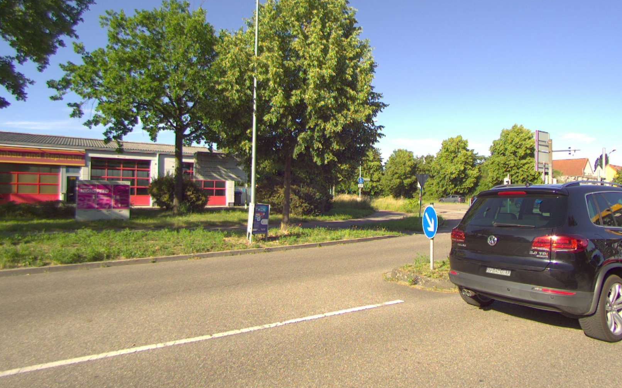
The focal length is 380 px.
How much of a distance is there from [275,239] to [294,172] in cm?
1210

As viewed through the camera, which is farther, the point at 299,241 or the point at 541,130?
the point at 541,130

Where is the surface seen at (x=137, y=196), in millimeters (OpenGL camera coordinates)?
(-13174, -158, -29321)

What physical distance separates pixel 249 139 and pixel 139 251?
4.86m

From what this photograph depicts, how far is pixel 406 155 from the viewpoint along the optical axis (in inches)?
3114

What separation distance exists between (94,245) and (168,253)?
1.69 metres

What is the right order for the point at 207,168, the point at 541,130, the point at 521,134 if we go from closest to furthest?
the point at 207,168
the point at 541,130
the point at 521,134

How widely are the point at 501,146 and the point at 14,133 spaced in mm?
61157

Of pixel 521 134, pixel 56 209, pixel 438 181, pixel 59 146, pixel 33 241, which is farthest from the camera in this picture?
pixel 438 181

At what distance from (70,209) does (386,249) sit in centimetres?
1492

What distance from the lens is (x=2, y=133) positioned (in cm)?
2789

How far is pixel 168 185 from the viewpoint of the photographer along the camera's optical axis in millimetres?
19730

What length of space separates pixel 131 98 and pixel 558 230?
17705mm

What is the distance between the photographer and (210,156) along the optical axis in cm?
2270

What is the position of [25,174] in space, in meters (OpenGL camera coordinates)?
(-18.93, 1.25, -25.87)

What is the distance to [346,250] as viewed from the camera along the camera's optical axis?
422 inches

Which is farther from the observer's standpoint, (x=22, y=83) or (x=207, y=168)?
(x=207, y=168)

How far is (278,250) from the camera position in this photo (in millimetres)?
10785

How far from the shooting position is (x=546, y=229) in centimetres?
389

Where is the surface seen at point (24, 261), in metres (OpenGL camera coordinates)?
(-6.04, -1.36, -8.26)

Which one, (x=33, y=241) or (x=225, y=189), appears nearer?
(x=33, y=241)

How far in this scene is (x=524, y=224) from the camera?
4116 millimetres

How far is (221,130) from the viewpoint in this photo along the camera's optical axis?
12.1 m
